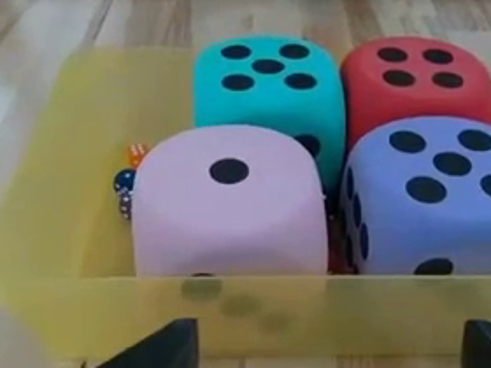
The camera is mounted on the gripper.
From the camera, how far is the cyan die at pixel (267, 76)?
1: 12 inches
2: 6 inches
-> 1
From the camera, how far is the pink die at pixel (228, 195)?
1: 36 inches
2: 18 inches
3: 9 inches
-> 3
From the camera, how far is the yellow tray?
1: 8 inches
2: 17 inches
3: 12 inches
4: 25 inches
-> 3
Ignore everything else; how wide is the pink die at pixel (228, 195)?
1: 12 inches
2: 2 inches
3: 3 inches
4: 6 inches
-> 3
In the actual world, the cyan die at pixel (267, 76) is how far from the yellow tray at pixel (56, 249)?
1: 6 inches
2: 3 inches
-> 1
